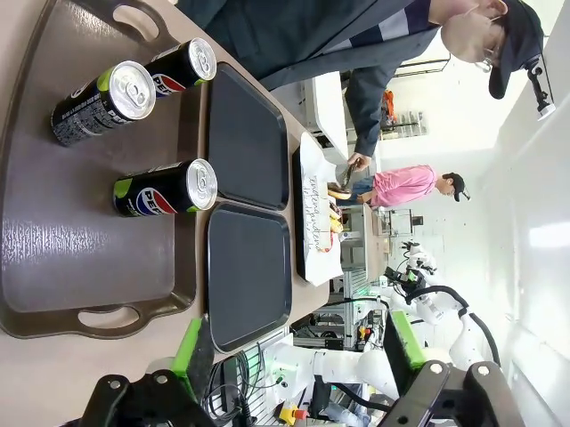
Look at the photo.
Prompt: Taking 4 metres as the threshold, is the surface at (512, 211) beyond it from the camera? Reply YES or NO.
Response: NO

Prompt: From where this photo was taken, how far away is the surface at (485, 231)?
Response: roughly 361.9 centimetres

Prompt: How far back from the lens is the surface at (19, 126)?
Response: roughly 22.6 centimetres

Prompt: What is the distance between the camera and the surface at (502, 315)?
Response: roughly 294.8 centimetres

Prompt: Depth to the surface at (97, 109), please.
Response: roughly 22.4 centimetres

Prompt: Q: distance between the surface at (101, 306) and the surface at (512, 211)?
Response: roughly 362.8 centimetres

